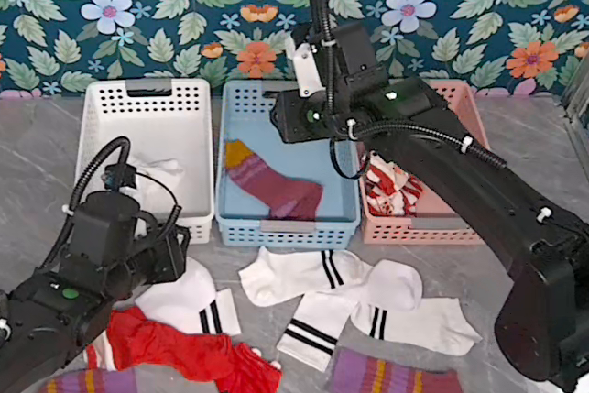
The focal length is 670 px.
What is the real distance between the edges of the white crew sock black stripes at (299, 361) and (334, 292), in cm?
11.1
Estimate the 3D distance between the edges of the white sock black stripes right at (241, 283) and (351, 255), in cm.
16.8
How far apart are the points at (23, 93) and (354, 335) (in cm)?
73.6
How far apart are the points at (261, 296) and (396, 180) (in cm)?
26.8
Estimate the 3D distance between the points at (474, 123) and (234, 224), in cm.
43.6
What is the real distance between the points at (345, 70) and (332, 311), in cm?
40.0
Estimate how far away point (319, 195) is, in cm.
107.9
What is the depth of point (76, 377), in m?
0.89
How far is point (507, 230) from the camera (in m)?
0.56
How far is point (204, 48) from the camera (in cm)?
117.5
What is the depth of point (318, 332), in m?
0.94
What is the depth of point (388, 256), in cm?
101.3
